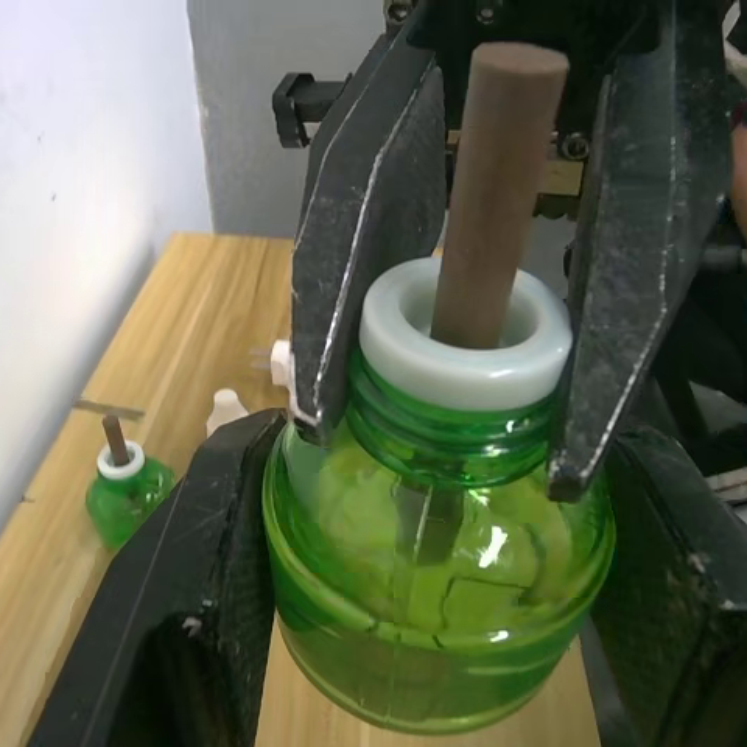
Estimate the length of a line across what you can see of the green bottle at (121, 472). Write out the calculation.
Real size ~ 3.8 cm
Edge pixels: (87, 510), (142, 451)
Apparent size = sqrt((142 - 87)**2 + (510 - 451)**2) = 81 px
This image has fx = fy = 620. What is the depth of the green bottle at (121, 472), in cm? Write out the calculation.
Distance = focal length * real size / apparent size = 620 * 3.8 / 81 = 29.1 cm
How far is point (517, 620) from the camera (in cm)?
6.5
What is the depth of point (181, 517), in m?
0.066
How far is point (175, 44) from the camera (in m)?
0.610
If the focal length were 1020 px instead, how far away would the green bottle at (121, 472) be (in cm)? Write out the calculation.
Distance = focal length * real size / apparent size = 1020 * 3.8 / 81 = 47.9 cm
